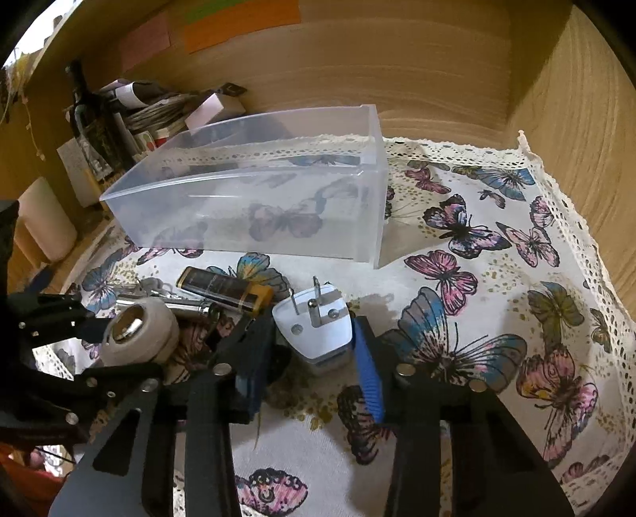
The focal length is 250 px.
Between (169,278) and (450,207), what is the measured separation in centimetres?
26.1

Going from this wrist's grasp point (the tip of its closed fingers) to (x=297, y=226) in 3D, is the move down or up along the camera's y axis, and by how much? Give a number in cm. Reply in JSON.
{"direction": "up", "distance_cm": 6.1}

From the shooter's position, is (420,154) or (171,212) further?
(420,154)

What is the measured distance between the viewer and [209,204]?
0.16 metres

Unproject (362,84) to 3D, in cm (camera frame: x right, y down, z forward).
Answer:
(7.4, -26.3, 28.3)

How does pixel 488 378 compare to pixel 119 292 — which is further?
pixel 119 292

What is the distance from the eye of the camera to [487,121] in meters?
0.26

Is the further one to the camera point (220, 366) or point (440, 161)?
point (440, 161)

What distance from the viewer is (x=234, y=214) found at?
0.16m

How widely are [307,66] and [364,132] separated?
148 millimetres

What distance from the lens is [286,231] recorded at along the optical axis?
0.542 ft

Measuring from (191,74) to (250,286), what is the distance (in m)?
0.41

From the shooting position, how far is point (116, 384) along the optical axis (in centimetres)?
9.2

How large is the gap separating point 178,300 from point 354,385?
129 mm

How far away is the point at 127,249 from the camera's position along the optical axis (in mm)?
223

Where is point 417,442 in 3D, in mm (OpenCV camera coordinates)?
(27, 45, 46)

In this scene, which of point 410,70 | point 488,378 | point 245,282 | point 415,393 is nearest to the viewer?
point 415,393

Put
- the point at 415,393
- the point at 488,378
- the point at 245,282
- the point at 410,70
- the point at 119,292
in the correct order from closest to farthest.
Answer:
1. the point at 415,393
2. the point at 488,378
3. the point at 245,282
4. the point at 119,292
5. the point at 410,70

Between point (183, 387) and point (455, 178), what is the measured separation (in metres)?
0.30

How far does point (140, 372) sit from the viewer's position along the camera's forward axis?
10.6 cm

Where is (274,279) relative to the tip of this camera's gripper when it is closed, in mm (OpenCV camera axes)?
(-27, -26, 41)

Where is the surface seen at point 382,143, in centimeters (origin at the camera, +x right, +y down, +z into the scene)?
(4.5, -7.6, 13.7)

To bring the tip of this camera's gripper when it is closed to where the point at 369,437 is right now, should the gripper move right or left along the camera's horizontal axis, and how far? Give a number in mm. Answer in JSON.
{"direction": "right", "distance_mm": 27}

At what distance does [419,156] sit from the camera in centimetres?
27.0

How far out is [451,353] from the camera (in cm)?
11.6

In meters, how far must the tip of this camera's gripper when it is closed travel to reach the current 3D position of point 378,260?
0.07

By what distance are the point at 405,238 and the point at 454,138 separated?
26.5 centimetres
